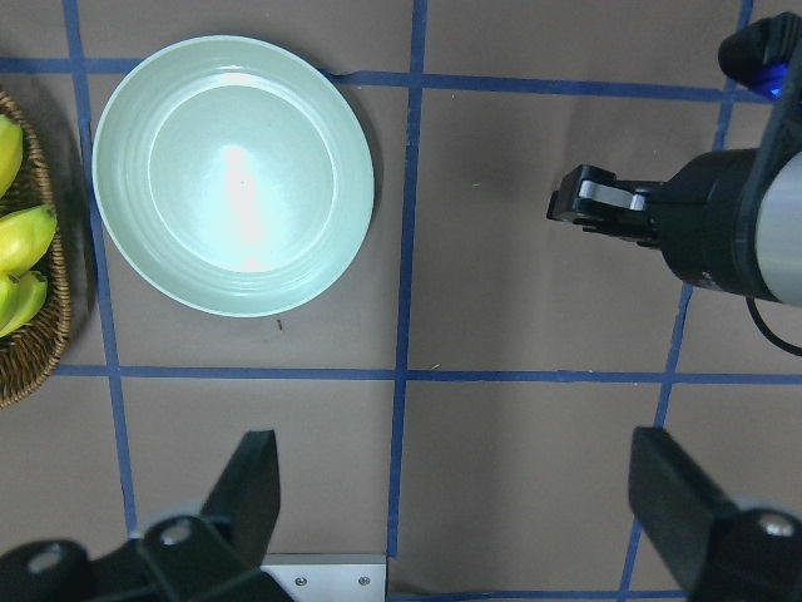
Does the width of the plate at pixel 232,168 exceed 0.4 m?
no
